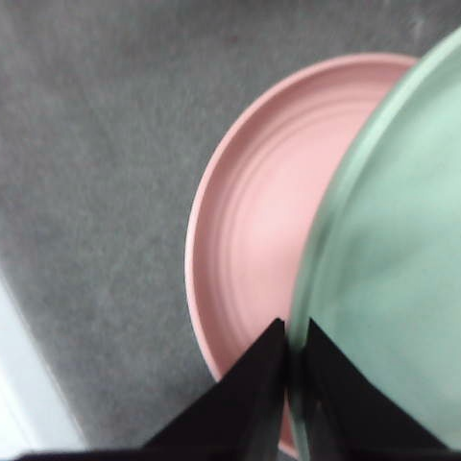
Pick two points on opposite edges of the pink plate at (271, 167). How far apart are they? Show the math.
Actual size ≈ 15.3 cm
Opposite edges: (198, 341), (338, 57)
Size in the image = sqrt((338 - 198)^2 + (341 - 57)^2) = 317 px
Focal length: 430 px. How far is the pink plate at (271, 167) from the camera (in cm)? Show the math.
Depth = focal length * actual size / size in the image = 430 * 15.3 / 317 = 20.8 cm
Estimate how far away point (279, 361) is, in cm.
9.9
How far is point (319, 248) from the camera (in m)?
0.100
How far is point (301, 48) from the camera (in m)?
0.240
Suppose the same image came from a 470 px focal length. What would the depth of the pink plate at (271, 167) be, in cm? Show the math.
Depth = focal length * actual size / size in the image = 470 * 15.3 / 317 = 22.7 cm
